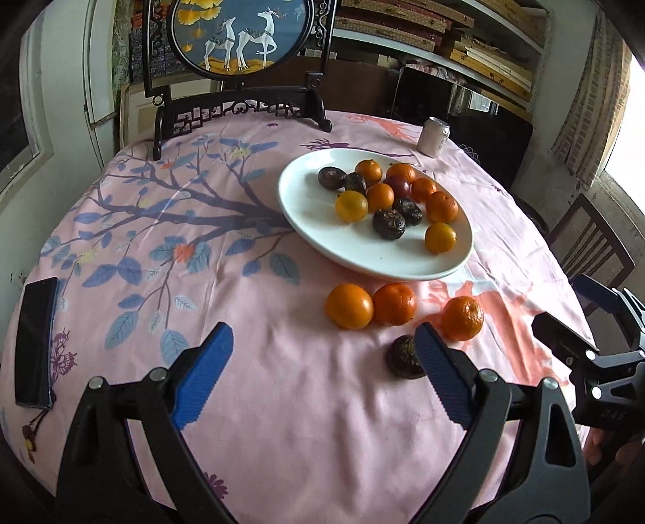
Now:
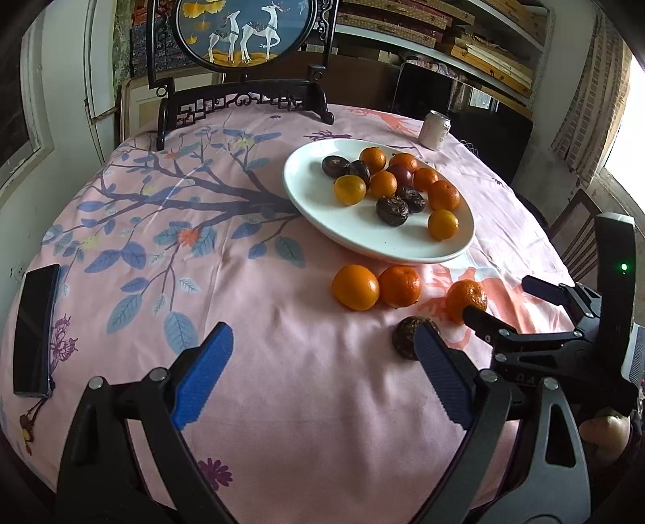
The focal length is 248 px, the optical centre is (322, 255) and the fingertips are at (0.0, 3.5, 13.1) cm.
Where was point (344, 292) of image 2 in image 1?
[338, 311]
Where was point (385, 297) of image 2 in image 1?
[379, 316]
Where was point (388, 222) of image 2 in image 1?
[385, 236]
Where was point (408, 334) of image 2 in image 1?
[401, 354]
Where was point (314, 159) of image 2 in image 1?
[310, 171]
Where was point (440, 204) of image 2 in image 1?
[438, 216]
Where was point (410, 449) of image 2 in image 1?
[401, 465]
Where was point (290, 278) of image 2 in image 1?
[284, 296]
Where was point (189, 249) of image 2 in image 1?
[184, 265]
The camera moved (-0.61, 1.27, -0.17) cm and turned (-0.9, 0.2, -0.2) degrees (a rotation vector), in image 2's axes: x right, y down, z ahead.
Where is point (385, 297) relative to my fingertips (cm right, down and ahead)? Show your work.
In image 1: (379, 316)
Lens distortion: too large to triangulate
Depth ~ 20.1 cm
Right of the camera ~ 5.3 cm
Down from the camera ~ 3.5 cm
Offset = (right, down, depth) - fingertips = (5.3, 3.5, 20.1) - (0.0, 3.5, 13.1) = (5.3, 0.0, 7.0) cm
Is that point where the fingertips would close? no
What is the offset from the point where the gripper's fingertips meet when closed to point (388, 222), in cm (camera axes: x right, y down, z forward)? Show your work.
In image 1: (385, 236)
Lens distortion: too large to triangulate
Depth ~ 27.8 cm
Right of the camera ~ 7.7 cm
Down from the camera ~ -3.9 cm
Offset = (right, down, depth) - fingertips = (7.7, -3.9, 27.8) - (0.0, 3.5, 13.1) = (7.7, -7.4, 14.7) cm
Is that point where the fingertips would close? no
